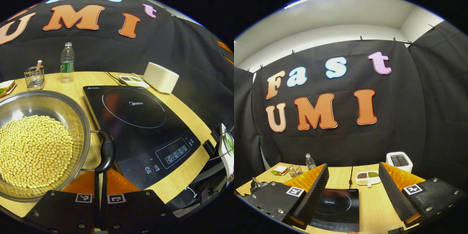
Prompt: Which is more close to camera, the black cooktop near x=138, y=124 or the surface at x=120, y=182?
Response: The surface at x=120, y=182 is closer.

Prompt: What's the camera's distance to the wooden table near x=177, y=107?
Response: I'd estimate 0.490m.

Prompt: If I'm looking through this camera, how far away is the surface at x=28, y=119?
Response: About 0.195m.

